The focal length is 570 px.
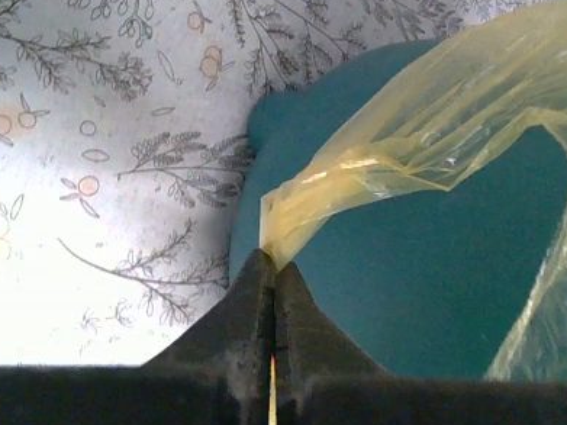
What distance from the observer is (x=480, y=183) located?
0.17 m

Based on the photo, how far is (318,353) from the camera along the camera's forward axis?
87mm

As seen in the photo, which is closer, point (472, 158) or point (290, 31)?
point (472, 158)

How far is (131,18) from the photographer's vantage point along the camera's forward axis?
0.22 metres

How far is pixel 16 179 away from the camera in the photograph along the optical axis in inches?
8.01

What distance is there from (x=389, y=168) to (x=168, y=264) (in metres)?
0.14

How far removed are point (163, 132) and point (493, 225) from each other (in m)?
0.14

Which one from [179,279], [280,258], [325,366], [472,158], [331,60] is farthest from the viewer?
[331,60]

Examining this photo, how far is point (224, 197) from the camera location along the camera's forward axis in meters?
0.27

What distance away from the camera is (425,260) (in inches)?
6.61

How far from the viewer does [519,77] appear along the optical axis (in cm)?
17.1

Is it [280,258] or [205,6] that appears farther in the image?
[205,6]

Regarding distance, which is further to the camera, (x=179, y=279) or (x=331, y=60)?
(x=331, y=60)

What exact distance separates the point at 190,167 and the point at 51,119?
0.07 meters

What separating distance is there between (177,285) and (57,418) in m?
0.24

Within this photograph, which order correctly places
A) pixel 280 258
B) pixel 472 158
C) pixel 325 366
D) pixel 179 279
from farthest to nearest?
pixel 179 279, pixel 472 158, pixel 280 258, pixel 325 366

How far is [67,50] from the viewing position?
0.671ft

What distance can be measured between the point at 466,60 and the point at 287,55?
120 millimetres

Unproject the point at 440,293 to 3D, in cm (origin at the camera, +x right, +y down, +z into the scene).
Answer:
(4.5, 2.4, 16.4)

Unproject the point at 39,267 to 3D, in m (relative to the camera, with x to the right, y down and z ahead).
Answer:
(-0.095, 0.021, 0.218)

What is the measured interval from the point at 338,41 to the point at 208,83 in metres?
0.09

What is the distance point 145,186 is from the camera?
9.48 inches

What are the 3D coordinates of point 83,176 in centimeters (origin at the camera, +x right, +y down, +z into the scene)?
(-7.9, -1.4, 22.1)
